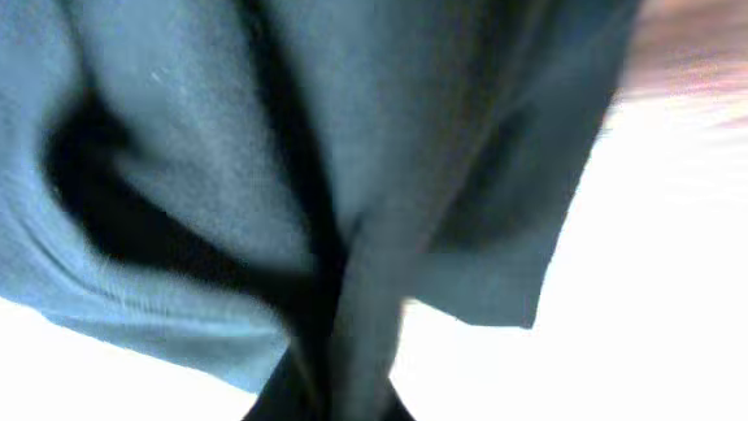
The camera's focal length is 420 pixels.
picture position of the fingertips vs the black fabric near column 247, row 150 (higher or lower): Lower.
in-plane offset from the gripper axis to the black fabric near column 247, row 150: Left: 2.4 cm and up: 3.1 cm.
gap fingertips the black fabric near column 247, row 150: 6.2 cm.
